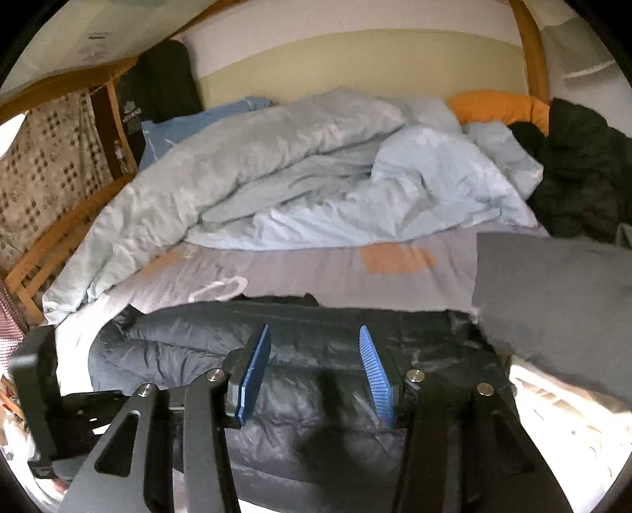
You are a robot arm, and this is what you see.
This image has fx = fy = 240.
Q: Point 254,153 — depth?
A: 0.554 meters
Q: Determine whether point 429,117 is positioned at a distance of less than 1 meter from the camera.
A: yes
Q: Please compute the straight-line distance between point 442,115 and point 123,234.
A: 0.998 meters
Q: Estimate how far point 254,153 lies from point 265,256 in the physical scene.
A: 0.276 meters
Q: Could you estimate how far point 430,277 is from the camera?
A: 0.345 meters
